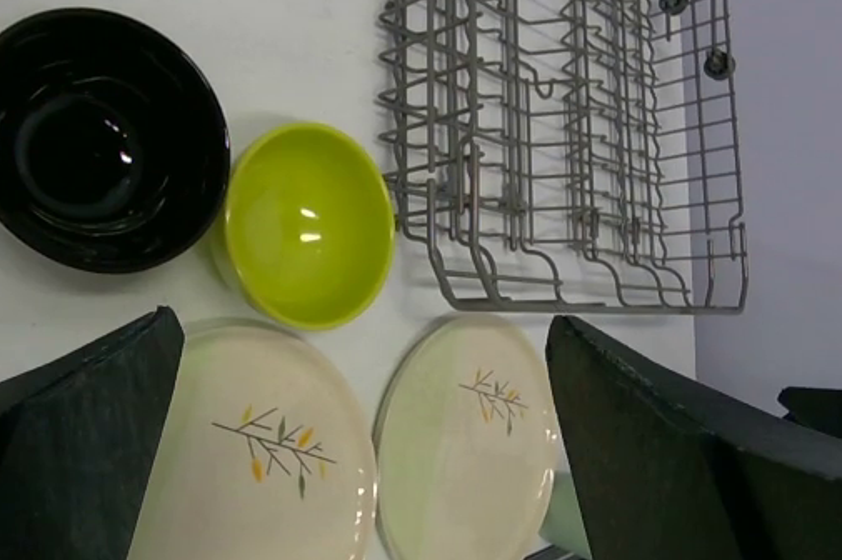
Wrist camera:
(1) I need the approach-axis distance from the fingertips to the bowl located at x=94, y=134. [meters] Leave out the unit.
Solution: 0.159
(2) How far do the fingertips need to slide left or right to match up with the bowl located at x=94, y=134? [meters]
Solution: 0.137 left
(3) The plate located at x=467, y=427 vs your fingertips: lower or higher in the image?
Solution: lower
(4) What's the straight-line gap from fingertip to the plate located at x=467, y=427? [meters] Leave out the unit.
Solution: 0.379
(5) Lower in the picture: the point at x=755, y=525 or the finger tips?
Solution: the point at x=755, y=525
